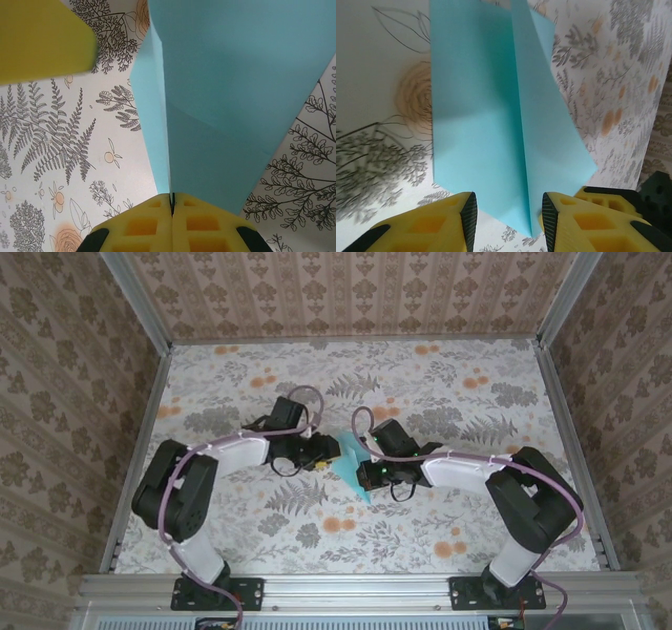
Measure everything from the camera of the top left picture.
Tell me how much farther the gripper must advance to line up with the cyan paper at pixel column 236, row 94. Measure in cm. around 3.3 centimetres
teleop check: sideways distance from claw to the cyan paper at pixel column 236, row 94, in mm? right: 34 millimetres
